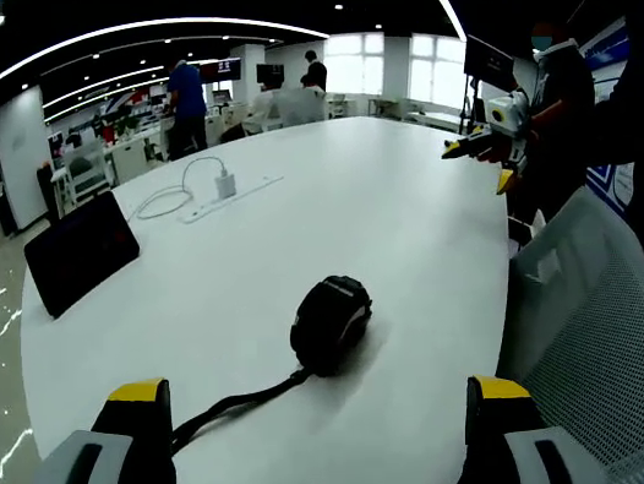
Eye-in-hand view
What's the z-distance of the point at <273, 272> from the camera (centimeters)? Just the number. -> 37.1
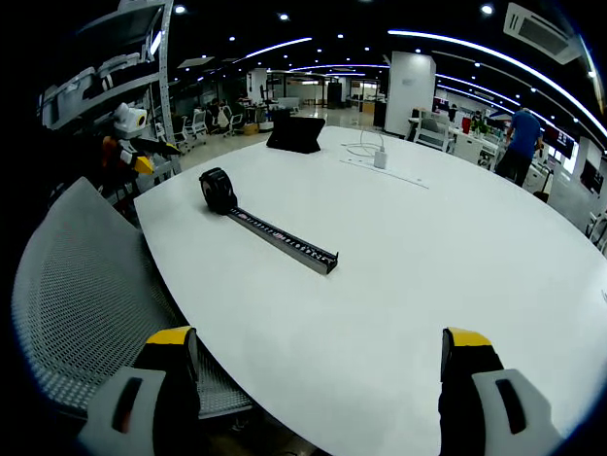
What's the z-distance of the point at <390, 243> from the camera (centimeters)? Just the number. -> 31.6
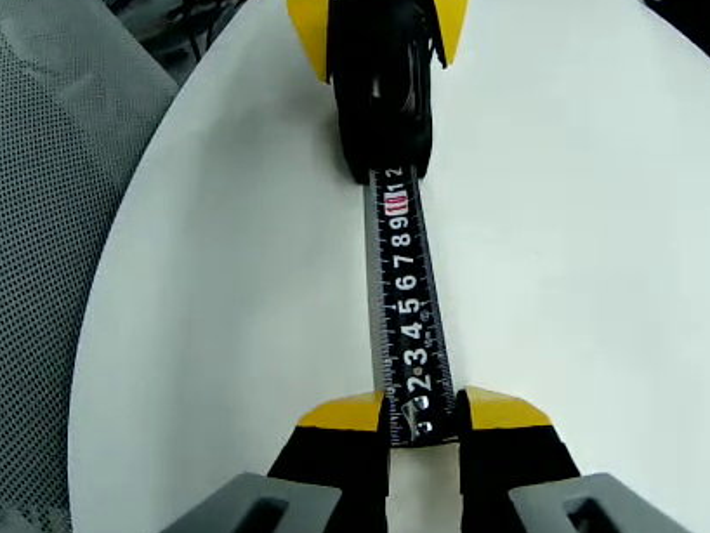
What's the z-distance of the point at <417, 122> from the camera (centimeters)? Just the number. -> 15.2
